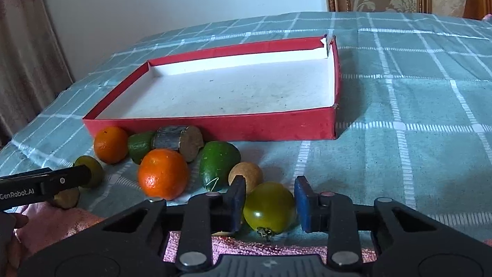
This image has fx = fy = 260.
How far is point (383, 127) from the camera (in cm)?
23.0
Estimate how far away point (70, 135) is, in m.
0.33
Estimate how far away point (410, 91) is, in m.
0.27
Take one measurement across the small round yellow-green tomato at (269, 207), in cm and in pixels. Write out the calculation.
Real size ~ 2.9 cm
Edges: (268, 181), (270, 231)
Size in pixels = sqrt((270 - 268)**2 + (231 - 181)**2) = 50 px
